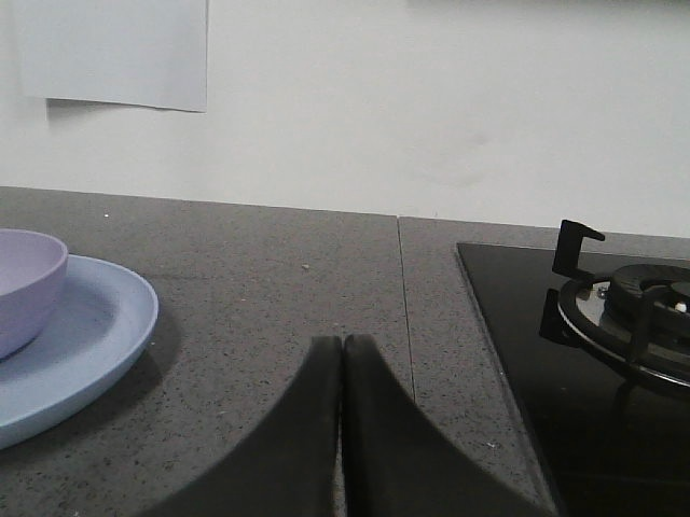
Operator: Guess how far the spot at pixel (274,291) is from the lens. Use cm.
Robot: 43.9
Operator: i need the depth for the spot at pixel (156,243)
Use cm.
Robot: 52.5
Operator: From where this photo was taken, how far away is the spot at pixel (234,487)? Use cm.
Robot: 6.3
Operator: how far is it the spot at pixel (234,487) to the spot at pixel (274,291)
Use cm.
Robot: 37.9
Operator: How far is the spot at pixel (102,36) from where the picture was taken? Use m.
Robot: 0.607
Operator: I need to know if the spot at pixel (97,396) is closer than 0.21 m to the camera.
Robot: no
